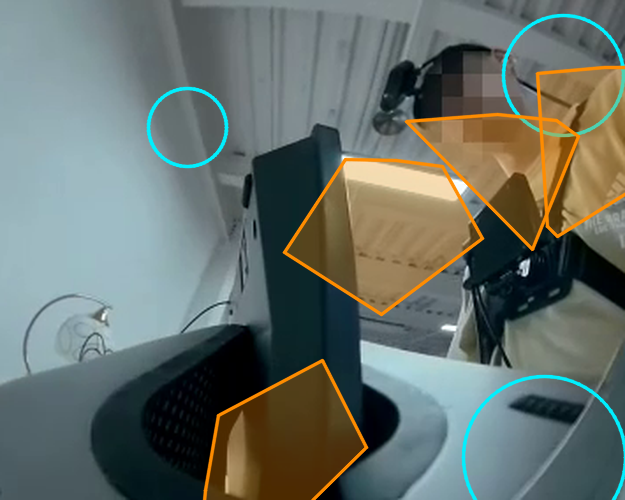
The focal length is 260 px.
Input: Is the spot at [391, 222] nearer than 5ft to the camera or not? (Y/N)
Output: N
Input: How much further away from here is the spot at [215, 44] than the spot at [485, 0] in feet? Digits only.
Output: 1.7
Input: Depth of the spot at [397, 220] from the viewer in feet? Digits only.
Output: 10.6
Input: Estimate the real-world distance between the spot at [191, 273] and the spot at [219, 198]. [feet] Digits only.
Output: 3.0
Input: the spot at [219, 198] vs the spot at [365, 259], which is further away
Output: spot at [365, 259]
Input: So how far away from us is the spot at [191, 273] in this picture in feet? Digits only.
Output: 9.1
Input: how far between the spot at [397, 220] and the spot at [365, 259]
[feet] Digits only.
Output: 3.4
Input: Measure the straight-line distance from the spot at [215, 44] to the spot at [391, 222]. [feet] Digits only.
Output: 8.9
